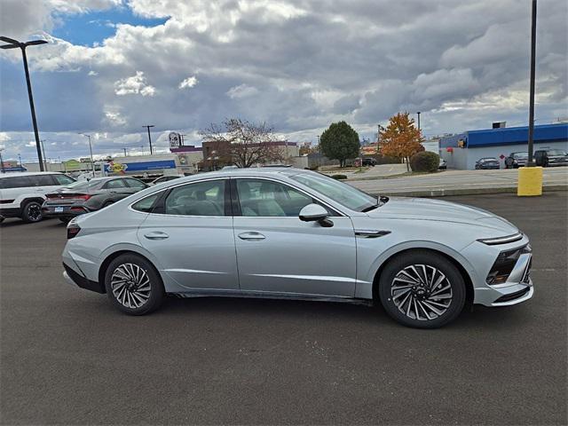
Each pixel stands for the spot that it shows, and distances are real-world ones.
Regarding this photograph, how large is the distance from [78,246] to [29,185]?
10.9m

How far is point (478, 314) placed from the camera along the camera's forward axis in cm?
381

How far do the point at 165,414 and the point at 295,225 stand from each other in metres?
1.90

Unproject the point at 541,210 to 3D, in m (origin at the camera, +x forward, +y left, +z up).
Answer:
(9.57, -6.35, 0.05)

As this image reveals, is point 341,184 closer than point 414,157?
Yes

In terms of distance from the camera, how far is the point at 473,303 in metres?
3.47

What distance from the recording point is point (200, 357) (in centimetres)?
336

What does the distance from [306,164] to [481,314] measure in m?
71.6

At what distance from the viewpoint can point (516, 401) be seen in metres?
2.56

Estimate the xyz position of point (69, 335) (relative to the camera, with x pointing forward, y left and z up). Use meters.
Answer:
(3.95, 2.18, -1.25)

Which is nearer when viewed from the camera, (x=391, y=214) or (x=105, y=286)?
(x=391, y=214)

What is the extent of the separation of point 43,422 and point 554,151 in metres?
38.5

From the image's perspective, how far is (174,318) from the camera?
13.8ft

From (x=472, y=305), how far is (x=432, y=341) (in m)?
0.57

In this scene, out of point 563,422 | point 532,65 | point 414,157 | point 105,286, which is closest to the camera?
point 563,422

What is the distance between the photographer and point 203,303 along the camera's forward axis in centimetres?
464

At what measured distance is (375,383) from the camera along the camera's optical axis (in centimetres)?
285

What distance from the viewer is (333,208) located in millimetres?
3729

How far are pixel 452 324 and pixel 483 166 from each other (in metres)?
38.0

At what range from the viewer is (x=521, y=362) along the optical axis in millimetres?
2979

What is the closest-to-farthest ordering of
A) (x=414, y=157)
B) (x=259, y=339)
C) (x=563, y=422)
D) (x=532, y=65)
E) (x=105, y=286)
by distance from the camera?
1. (x=563, y=422)
2. (x=259, y=339)
3. (x=105, y=286)
4. (x=532, y=65)
5. (x=414, y=157)

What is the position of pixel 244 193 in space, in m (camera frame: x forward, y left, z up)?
(4.05, 0.41, 0.20)

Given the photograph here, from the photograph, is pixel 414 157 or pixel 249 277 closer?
pixel 249 277
